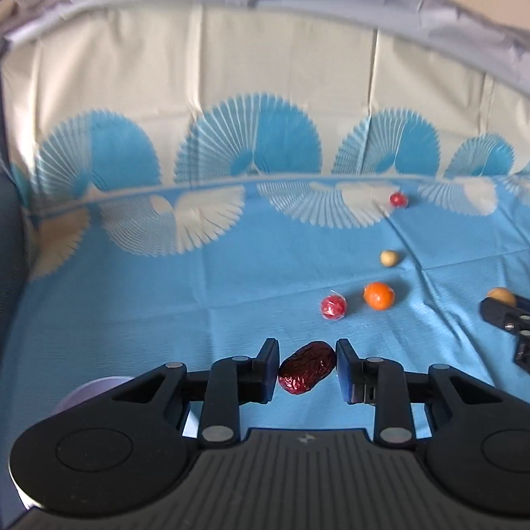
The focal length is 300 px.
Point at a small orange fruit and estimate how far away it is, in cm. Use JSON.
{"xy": [379, 297], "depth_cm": 36.6}
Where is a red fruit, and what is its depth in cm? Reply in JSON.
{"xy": [312, 363], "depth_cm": 13.9}
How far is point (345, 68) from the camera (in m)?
0.451
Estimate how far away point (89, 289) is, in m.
0.351
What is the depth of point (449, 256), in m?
0.459
